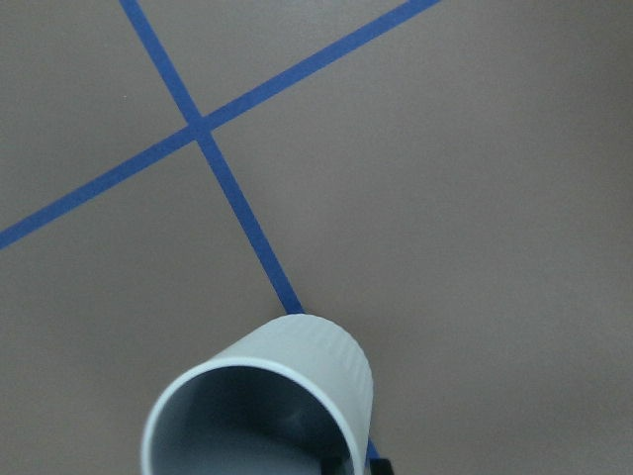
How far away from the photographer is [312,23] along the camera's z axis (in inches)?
10.91

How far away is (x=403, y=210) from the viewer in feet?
0.883

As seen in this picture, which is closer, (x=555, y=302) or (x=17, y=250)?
(x=555, y=302)

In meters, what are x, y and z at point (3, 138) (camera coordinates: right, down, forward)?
(-0.198, -0.062, 0.287)

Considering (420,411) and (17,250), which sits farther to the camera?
(17,250)

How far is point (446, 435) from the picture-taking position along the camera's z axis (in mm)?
262

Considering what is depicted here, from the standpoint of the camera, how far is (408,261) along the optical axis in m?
0.268

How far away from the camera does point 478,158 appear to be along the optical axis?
267mm

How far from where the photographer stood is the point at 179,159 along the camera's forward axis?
280 mm

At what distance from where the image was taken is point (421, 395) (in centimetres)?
26.4

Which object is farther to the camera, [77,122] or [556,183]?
[77,122]

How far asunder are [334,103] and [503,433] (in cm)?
21.5

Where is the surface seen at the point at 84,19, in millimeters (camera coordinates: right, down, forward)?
(-147, -136, 287)

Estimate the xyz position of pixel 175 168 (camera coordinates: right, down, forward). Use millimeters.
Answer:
(-87, -41, 280)

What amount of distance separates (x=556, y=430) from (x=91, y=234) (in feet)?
0.975

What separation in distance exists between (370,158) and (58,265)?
202mm

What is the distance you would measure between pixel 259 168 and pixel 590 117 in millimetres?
195

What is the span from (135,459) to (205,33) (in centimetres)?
26.3

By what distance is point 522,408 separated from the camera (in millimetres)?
260

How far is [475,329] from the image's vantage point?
26.4cm

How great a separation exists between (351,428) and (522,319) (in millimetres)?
140
